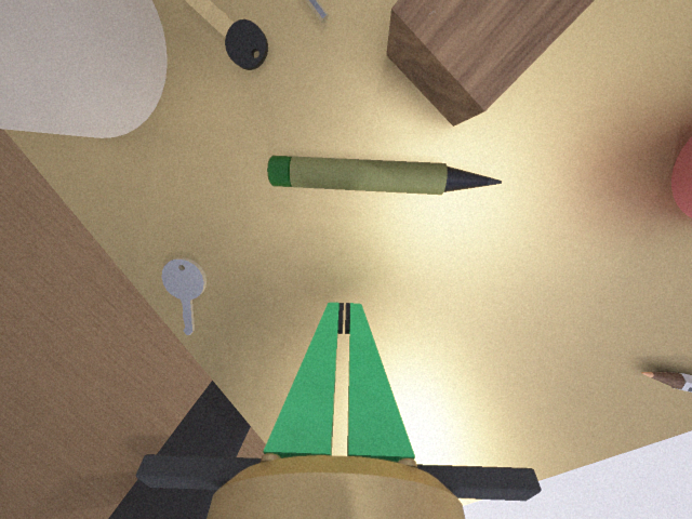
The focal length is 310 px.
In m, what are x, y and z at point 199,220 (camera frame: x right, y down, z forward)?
(-0.088, -0.024, 0.186)

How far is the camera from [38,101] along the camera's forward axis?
0.117m

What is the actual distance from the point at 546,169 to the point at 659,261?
0.271 ft

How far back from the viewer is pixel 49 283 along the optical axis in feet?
4.253

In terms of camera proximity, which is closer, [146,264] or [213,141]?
[213,141]

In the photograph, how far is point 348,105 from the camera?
160 mm

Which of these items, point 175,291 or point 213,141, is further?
point 175,291

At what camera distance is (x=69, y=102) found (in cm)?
12.7

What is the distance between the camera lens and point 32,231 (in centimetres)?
123.1

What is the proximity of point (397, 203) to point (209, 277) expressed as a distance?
4.92 inches

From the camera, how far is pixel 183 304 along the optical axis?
20.0cm

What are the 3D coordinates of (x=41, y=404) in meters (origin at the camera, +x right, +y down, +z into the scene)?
(-1.478, 0.706, 1.504)

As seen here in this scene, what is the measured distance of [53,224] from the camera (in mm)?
1214

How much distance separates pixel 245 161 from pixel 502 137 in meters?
0.137

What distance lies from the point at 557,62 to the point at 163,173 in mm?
213

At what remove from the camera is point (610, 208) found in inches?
6.44

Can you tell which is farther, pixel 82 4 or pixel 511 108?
pixel 511 108
